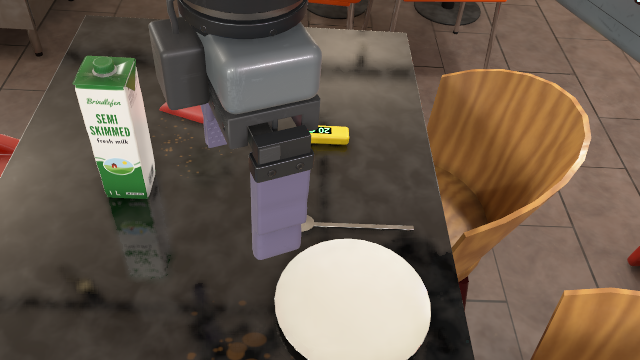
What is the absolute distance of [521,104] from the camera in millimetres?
1239

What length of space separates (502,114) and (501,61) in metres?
1.46

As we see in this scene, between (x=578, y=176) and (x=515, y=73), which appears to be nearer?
(x=515, y=73)

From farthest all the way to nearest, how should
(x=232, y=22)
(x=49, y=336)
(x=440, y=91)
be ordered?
(x=440, y=91), (x=49, y=336), (x=232, y=22)

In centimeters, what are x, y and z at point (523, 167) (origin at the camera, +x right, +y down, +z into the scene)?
(43.3, -2.7, 122.9)

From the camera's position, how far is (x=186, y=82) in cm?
28.7

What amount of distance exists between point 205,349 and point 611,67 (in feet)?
8.28

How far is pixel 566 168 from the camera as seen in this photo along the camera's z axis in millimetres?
1050

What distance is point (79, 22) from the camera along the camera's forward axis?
2.61 metres

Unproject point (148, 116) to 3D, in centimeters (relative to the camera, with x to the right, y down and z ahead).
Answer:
(-31.5, -11.7, 106.0)

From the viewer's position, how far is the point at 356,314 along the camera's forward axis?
0.79m

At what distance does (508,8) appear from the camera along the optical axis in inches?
117.03

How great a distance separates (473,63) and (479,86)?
1.38 m

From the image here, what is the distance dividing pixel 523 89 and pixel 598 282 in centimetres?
87.7

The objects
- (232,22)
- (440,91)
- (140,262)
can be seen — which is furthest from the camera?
(440,91)

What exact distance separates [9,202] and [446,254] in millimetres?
681

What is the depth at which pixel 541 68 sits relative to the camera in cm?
260.7

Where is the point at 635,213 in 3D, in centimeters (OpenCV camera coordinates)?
(110.0, 11.7, 201.4)

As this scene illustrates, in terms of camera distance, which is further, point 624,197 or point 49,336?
point 624,197

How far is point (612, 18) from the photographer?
704mm

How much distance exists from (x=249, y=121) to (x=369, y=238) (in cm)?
63.8

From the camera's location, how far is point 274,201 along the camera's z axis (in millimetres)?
305

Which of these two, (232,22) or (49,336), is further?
(49,336)
